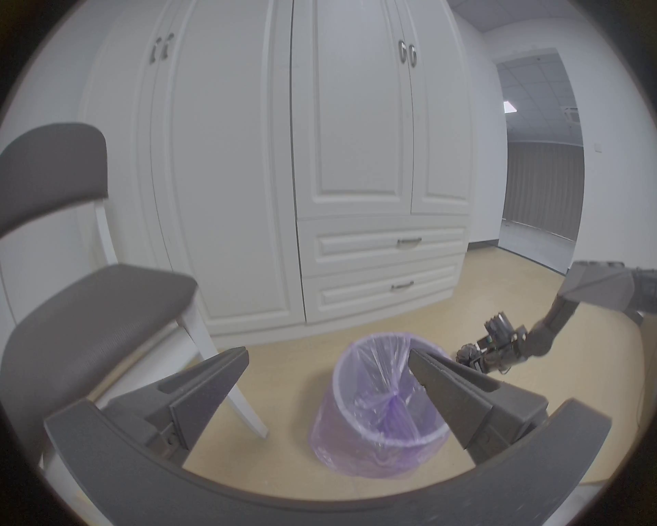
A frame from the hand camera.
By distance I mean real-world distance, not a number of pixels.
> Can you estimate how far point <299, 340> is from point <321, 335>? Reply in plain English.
The distance of point <321, 335> from point <299, 340> is about 89 mm.
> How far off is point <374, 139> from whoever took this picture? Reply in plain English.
From where the picture was taken, point <374, 139> is about 456 mm away.
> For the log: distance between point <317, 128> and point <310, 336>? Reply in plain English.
Measured point to point, point <317, 128> and point <310, 336> are 706 mm apart.
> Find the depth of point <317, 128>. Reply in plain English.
Judging by eye, point <317, 128> is 407 mm from the camera.
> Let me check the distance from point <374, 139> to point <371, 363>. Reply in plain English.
The segment joining point <374, 139> and point <371, 363> has a length of 587 mm.
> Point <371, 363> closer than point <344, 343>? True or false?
true
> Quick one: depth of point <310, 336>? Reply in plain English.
From where the picture was taken, point <310, 336> is about 671 mm away.
